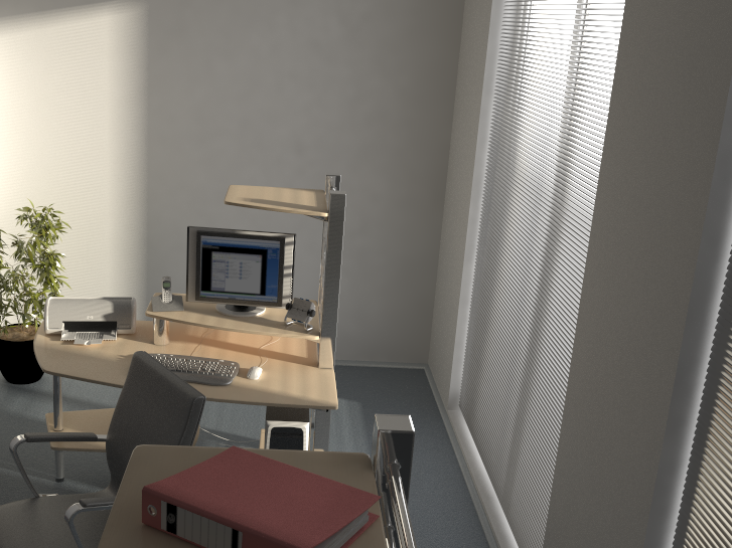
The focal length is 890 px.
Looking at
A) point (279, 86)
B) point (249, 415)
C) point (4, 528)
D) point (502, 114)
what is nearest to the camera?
point (4, 528)

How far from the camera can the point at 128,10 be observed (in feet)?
17.8

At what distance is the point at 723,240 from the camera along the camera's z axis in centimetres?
231

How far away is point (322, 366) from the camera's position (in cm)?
417

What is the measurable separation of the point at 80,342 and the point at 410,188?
2517 mm

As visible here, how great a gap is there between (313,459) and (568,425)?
169cm

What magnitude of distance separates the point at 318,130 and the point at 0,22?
205 centimetres

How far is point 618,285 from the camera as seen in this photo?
9.29 ft

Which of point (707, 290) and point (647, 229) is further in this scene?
point (647, 229)

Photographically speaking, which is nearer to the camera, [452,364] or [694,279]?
[694,279]

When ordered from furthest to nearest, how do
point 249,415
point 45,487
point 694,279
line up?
1. point 249,415
2. point 45,487
3. point 694,279

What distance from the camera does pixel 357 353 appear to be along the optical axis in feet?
20.3

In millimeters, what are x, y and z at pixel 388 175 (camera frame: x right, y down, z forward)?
(143, -644, 5842)

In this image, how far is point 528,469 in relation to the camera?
3944 millimetres

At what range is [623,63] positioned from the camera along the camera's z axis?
2885 millimetres

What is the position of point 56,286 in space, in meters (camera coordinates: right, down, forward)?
(-1.95, 0.08, 5.56)

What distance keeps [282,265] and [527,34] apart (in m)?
1.62

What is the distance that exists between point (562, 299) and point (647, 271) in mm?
956

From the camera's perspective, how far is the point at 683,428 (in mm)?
2449

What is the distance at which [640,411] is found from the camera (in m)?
2.61

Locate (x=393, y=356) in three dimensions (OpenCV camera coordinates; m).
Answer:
(0.19, 0.57, 6.20)

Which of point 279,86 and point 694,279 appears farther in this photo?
point 279,86

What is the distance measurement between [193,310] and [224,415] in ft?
3.71
